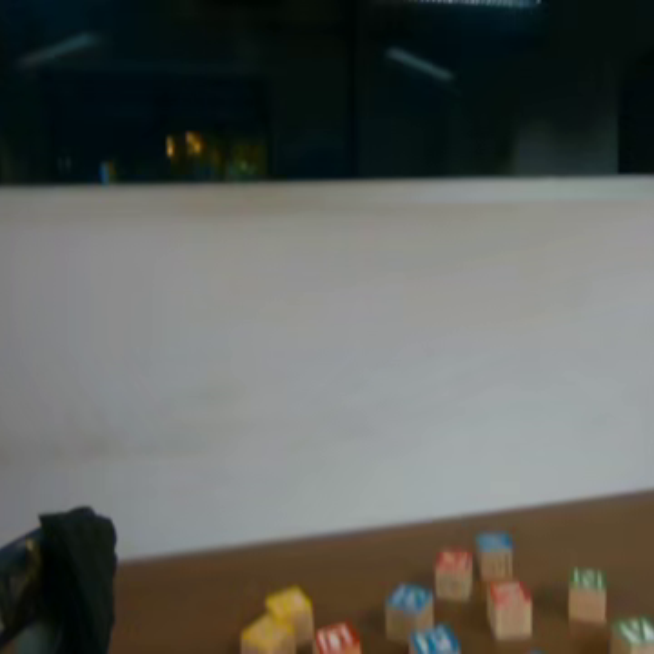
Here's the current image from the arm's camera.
**pointing at the blue-topped block near column 409, row 600: required horizontal and vertical move
Use cm.**
right 0.5 cm, down 34.3 cm

**Tell me how much farther the gripper must advance to line up with the blue-topped block near column 409, row 600. Use cm.**
~26.6 cm

